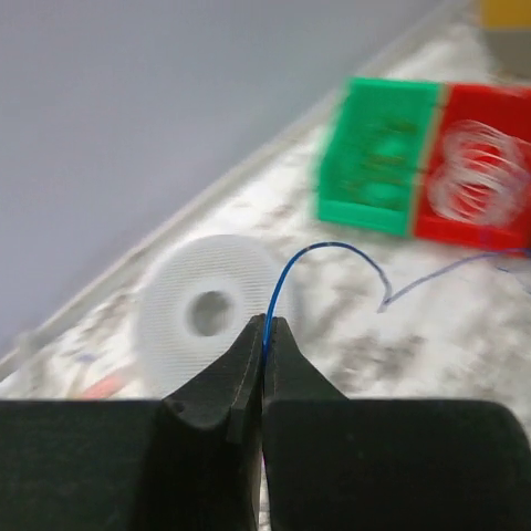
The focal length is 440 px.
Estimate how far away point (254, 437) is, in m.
0.042
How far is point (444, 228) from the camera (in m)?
0.481
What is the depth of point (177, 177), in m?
0.609
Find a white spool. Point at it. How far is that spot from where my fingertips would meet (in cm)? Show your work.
Where the fingertips would meet: at (269, 325), depth ≈ 14.9 cm
White spool: at (202, 293), depth ≈ 51.3 cm
Forward = object depth - fingertip depth = 51.3 - 14.9 = 36.4 cm
Right of the fingertips ≈ -9.5 cm
Down from the fingertips ≈ 0.8 cm
Distance = sqrt(forward^2 + right^2 + down^2) = sqrt(36.4^2 + (-9.5)^2 + 0.8^2) = 37.6 cm
